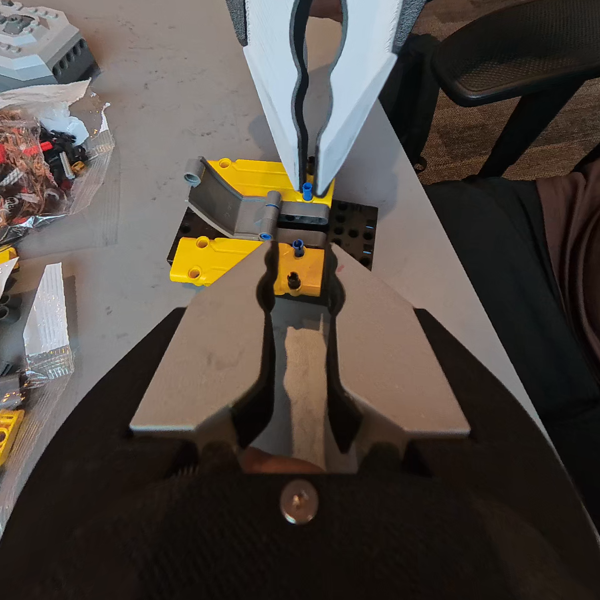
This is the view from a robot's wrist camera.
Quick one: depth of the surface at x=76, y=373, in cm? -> 16.9 cm
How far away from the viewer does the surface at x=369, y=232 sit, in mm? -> 173 mm
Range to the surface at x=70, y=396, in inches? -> 6.5 in
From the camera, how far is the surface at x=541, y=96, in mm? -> 331 mm
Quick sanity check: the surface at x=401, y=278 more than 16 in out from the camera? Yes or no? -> no
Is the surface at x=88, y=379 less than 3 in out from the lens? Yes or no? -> no
